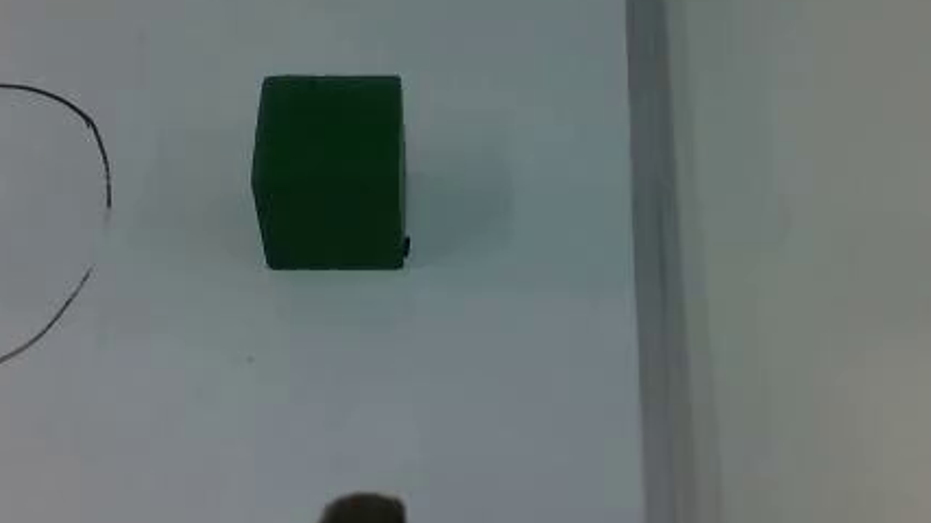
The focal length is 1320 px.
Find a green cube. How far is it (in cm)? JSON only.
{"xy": [330, 138], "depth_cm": 43.9}
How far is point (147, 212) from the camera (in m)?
0.489
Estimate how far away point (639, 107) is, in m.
0.516
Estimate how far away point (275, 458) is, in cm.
42.4
